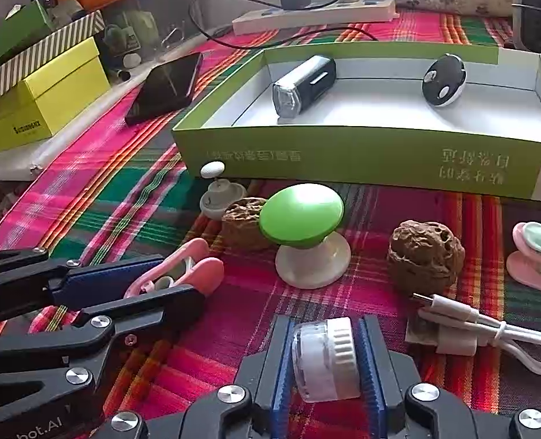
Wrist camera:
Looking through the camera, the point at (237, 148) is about 0.195 metres away.
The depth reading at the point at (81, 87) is 0.457 metres.
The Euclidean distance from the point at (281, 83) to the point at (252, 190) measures 0.088 metres.
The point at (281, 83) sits 0.237 metres from the camera.
